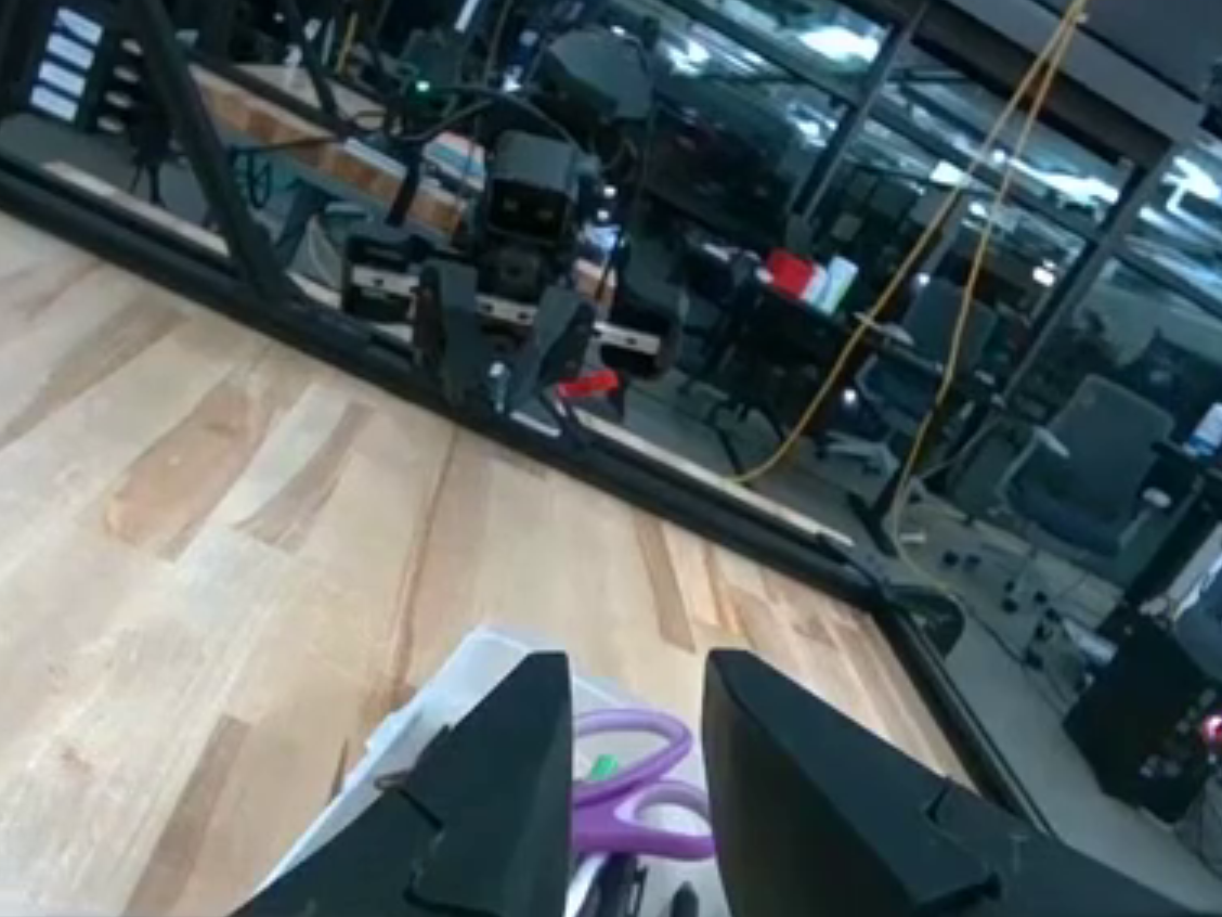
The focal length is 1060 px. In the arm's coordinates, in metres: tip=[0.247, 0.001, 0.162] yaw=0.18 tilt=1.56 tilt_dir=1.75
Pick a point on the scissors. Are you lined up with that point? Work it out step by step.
Scissors: at (638, 785)
Spot straight below the gripper: below the image
Error right in the image ≈ 0.087 m
Error up in the image ≈ 0.233 m
Image right, in the arm's axes = (cos(yaw), sin(yaw)) = (cos(0.18), sin(0.18)) = (0.984, 0.179)
Image up, in the arm's axes = (-sin(yaw), cos(yaw)) = (-0.179, 0.984)
Move = error right × image right + error up × image up = 0.087 × (0.984, 0.179) + 0.233 × (-0.179, 0.984) = (0.044, 0.245) m
Goal = tip + move = (0.247, 0.001) + (0.044, 0.245) = (0.291, 0.246) m
Distance to move = √(0.044² + 0.245²) = 0.249 m
Lined up (within 0.02 m)? 0.249 ≥ 0.02, so no
